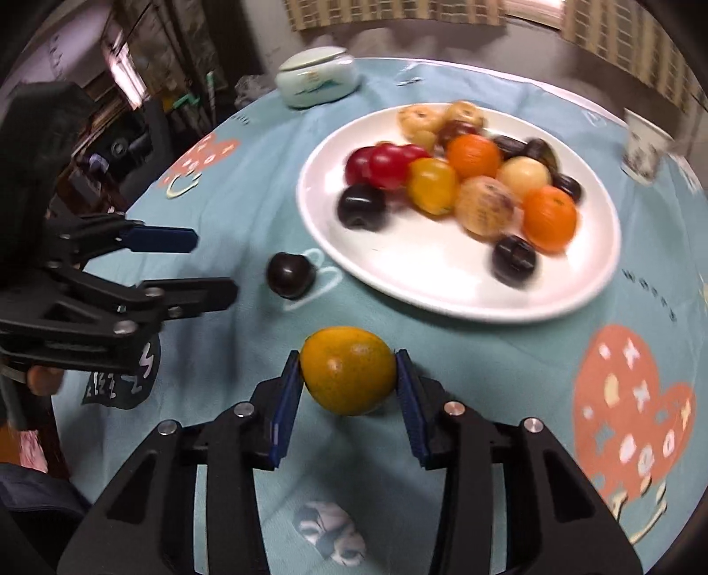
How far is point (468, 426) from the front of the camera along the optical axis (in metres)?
0.067

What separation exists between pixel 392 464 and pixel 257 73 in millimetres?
1744

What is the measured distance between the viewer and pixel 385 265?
0.549 ft

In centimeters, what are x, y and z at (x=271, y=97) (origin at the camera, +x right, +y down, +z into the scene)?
(-15.2, -37.0, 41.4)

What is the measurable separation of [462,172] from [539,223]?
2.54 inches

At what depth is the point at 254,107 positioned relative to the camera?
0.403 meters

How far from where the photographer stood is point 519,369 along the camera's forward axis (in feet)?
0.408

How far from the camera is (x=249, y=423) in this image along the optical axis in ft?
0.234

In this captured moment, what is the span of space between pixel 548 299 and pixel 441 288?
65 mm

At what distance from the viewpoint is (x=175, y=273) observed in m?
0.221

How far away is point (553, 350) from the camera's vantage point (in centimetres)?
12.3

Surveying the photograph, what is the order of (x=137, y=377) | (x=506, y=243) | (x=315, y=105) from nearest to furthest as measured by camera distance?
1. (x=506, y=243)
2. (x=137, y=377)
3. (x=315, y=105)

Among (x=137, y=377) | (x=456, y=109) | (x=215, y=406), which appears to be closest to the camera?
(x=215, y=406)

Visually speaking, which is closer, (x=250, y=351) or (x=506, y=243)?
(x=506, y=243)

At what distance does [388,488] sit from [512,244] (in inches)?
5.73

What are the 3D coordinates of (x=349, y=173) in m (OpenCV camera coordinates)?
(-0.001, -0.085, 0.189)

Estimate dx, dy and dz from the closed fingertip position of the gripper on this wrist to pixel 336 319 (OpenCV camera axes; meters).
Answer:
(-0.010, -0.018, 0.036)

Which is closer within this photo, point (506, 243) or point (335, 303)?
point (506, 243)

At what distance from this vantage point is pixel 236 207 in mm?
246

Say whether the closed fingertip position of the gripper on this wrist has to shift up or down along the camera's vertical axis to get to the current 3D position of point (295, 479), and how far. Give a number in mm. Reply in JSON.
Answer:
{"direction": "down", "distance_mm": 69}

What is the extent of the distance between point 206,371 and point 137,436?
9.6 centimetres

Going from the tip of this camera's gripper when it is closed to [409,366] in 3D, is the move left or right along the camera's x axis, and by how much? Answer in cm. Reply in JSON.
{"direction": "right", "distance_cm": 2.2}

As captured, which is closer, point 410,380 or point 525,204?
point 410,380

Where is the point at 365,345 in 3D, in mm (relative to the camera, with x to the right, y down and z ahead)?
(6, 23, 108)

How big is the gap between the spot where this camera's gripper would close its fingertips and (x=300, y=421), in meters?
0.049

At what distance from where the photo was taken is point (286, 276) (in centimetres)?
16.9

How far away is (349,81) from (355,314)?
37.5 centimetres
